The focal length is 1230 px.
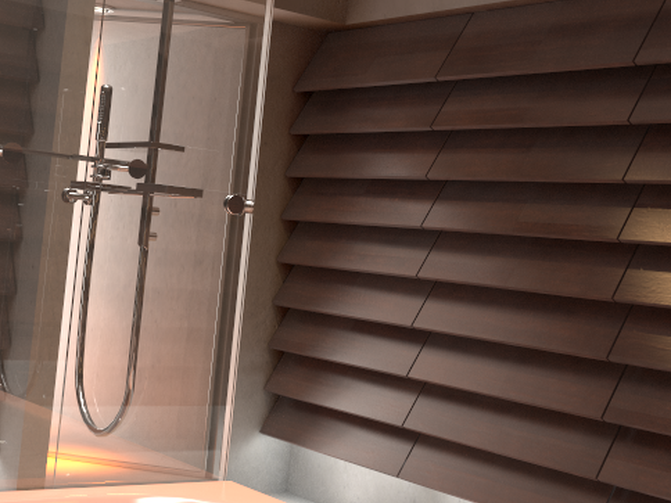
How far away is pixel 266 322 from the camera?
5448 millimetres

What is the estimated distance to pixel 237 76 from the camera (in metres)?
2.73

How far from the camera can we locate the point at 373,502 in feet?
16.6

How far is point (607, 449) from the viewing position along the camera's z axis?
153 inches

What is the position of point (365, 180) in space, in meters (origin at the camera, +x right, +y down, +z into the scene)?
(0.13, -0.30, 5.13)

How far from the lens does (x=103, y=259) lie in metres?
2.57

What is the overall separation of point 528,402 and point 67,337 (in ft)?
6.59

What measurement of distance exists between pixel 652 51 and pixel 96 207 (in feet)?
6.63

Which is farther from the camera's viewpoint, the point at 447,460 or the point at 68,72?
the point at 447,460

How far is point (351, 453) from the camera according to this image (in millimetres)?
4918

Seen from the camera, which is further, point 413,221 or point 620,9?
point 413,221

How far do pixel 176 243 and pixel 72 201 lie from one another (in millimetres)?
252

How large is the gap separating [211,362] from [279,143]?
2.80 m

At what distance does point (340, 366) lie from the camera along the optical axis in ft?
16.9

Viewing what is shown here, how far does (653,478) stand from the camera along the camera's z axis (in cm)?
370

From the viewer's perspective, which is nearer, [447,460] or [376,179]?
[447,460]

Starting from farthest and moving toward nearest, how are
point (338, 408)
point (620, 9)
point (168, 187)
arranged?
point (338, 408) → point (620, 9) → point (168, 187)

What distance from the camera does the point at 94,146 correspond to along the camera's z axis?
254 centimetres

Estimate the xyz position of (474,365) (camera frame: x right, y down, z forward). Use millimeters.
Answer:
(502, 409, 4418)

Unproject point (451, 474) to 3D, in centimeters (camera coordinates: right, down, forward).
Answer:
(42, 81, 446)

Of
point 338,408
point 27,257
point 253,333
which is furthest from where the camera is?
point 253,333

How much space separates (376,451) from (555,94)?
158cm

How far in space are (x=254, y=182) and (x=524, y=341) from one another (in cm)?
169
